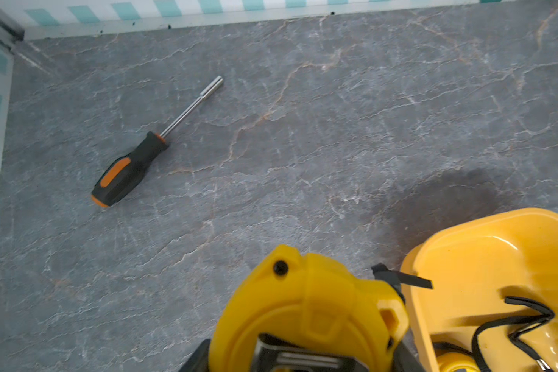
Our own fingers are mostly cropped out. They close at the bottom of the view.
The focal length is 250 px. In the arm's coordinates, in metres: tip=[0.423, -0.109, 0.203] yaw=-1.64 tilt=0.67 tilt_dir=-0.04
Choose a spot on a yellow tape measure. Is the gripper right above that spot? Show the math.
Yellow tape measure: pixel (304, 303)
Going straight down, the gripper lands at: (298, 356)
Gap right in the image ≈ 0.003 m
Gap up in the image ≈ 0.021 m
Image right, in the arm's axes = (cos(yaw), sin(yaw)) = (cos(-1.64), sin(-1.64)) = (-0.069, -0.998)
Image up, in the arm's axes = (-sin(yaw), cos(yaw)) = (0.998, -0.069)
Move = gap right * image right + gap up * image up = 0.003 * (-0.069, -0.998) + 0.021 * (0.998, -0.069) = (0.021, -0.004) m
New position = tip + move = (0.423, -0.109) + (0.021, -0.004) = (0.444, -0.113) m
Distance to move = sqrt(0.021^2 + (-0.004)^2) = 0.021 m
Lined up (within 0.02 m)? 0.021 >= 0.02, so no
